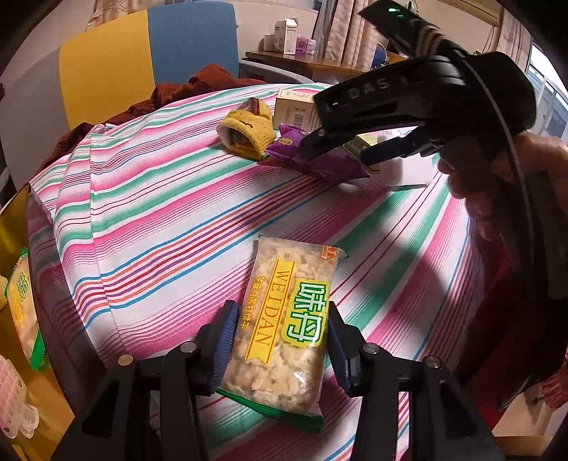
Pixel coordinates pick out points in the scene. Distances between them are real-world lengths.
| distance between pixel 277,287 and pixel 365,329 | 6.4 centimetres |
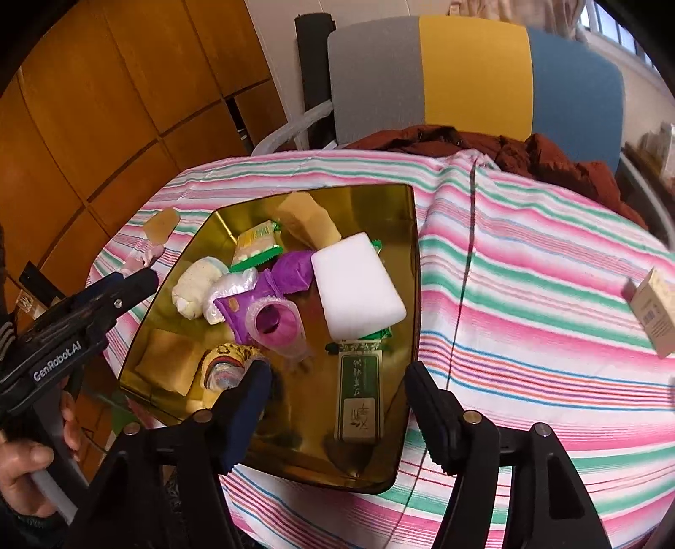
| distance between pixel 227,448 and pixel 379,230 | 26.0 centimetres |
